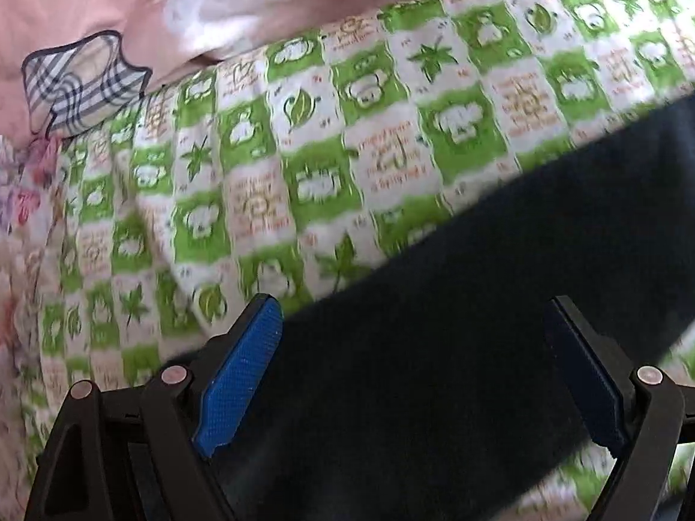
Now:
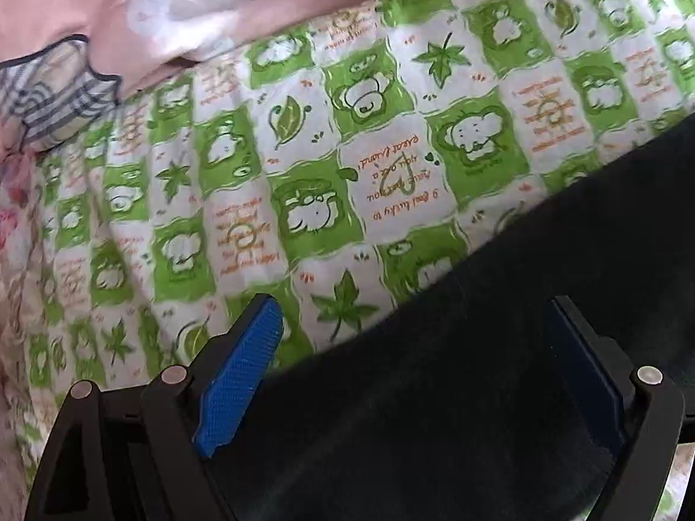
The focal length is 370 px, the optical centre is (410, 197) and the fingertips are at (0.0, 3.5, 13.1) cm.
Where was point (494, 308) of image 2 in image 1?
[471, 263]
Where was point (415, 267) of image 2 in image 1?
[405, 231]
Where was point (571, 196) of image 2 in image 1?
[545, 176]
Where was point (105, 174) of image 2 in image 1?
[132, 156]
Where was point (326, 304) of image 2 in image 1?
[327, 263]
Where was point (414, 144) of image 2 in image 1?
[407, 128]
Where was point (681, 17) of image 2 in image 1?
[656, 20]
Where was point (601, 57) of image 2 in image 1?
[576, 56]
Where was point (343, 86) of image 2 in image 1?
[348, 81]
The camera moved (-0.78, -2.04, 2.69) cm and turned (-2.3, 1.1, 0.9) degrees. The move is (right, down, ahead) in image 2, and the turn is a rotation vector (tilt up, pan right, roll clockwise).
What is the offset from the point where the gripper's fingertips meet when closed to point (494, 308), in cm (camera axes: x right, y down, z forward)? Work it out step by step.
In image 1: (471, 263)
Lens distortion: small
Corrected for the turn = (471, 263) rotated by (2.3, -1.1, -0.9) degrees = (464, 247)
Parallax in y = 247 − 308 = -61 px
Pixels from centre = 247 − 197 = 50 px
Depth = (focal length × move down − pixels from centre × move ahead) ÷ parallax = (370 × (-2.04) − 50 × 2.69) ÷ (-61) = (-754.8 − 134.5) ÷ (-61) = -889.3 ÷ (-61) = 14.6 cm
Right of the camera ≈ 3.5 cm
Down from the camera ≈ 4.6 cm
From the fingertips = (right, down, depth) − fingertips = (3.5, 4.6, 14.6) − (0.0, 3.5, 13.1) = (3.5, 1.1, 1.5) cm
Between the fingers? maybe
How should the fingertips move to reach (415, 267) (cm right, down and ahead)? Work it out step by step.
In image 1: (405, 231)
Lens distortion: small
Corrected for the turn = (405, 231) rotated by (2.3, -1.1, -0.9) degrees = (398, 216)
Parallax in y = 216 − 267 = -51 px
Pixels from centre = 216 − 197 = 19 px
Depth = (focal length × move down − pixels from centre × move ahead) ÷ parallax = (370 × (-2.04) − 19 × 2.69) ÷ (-51) = (-754.8 − 51.11) ÷ (-51) = -805.91 ÷ (-51) = 15.8 cm
Right of the camera = (x − centre x) × depth ÷ focal length = (415 − 410) × 15.8 ÷ 370 = 0.2 cm
Down from the camera = (y − centre y) × depth ÷ focal length = (267 − 197) × 15.8 ÷ 370 = 3.0 cm
From the fingertips = (right, down, depth) − fingertips = (0.2, 3.0, 15.8) − (0.0, 3.5, 13.1) = (0.2, -0.5, 2.7) cm
Between the fingers? no
